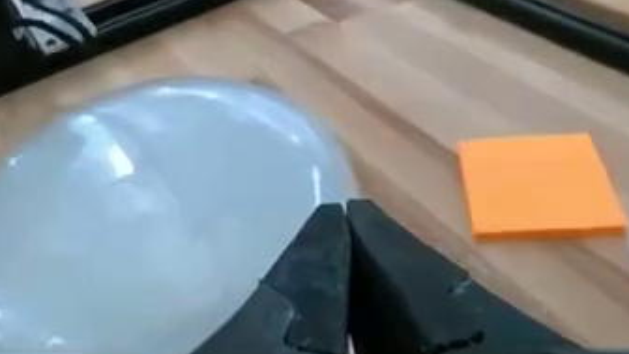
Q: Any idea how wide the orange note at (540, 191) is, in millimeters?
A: 77
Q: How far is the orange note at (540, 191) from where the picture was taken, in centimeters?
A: 33.2
